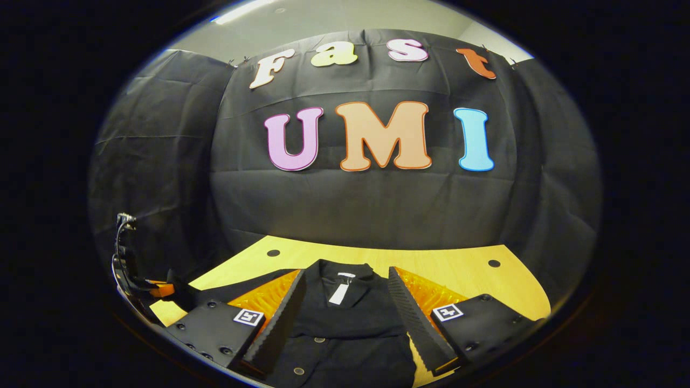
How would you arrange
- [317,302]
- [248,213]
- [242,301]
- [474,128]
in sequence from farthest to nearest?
[248,213], [474,128], [317,302], [242,301]

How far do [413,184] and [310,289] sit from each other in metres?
0.549

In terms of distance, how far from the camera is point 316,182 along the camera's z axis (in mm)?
721

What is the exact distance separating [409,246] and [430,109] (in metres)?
0.653

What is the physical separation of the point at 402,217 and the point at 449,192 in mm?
226

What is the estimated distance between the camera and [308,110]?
0.636m

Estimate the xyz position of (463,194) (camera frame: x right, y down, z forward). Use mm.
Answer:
(493, -74, 588)

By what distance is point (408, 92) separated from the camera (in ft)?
1.726

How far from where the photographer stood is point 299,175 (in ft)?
2.386

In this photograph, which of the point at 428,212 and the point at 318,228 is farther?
the point at 318,228

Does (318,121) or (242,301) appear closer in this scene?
(242,301)

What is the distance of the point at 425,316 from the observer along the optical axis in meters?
0.072

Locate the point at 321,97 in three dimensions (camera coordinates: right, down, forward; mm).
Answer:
(-82, -544, 608)

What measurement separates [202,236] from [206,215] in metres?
0.150

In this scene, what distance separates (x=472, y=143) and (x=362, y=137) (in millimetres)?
459

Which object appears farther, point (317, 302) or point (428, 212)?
point (428, 212)

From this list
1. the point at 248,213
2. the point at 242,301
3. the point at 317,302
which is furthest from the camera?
the point at 248,213

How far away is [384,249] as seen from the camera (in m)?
0.731

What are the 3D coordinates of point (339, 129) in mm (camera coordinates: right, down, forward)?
(-6, -365, 637)

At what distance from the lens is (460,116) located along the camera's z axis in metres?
0.499

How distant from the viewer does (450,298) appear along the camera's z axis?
0.084 metres

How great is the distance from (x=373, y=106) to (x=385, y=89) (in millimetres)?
109

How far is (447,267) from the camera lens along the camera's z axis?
507 mm
